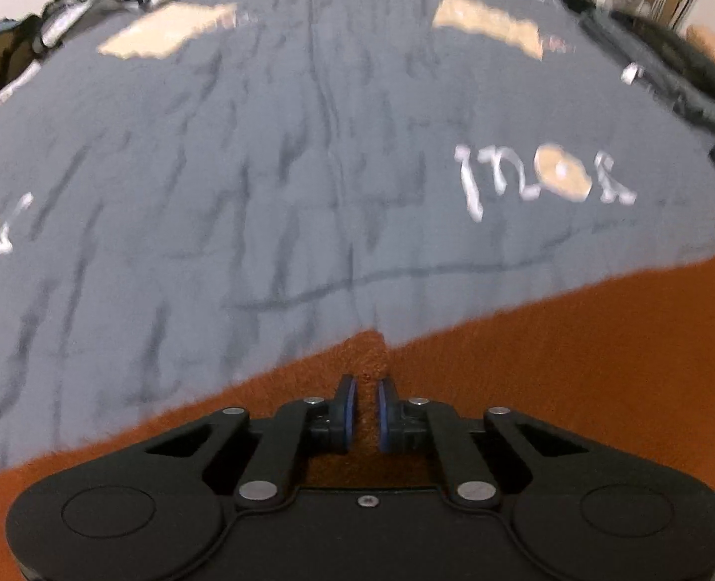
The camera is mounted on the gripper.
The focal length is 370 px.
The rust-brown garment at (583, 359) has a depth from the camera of 184mm.
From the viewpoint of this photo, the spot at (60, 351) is 169mm away.
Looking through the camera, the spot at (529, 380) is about 173mm away.
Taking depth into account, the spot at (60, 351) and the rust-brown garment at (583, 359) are 306mm apart.
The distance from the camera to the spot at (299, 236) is 220mm.
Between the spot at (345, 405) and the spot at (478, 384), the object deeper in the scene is the spot at (478, 384).
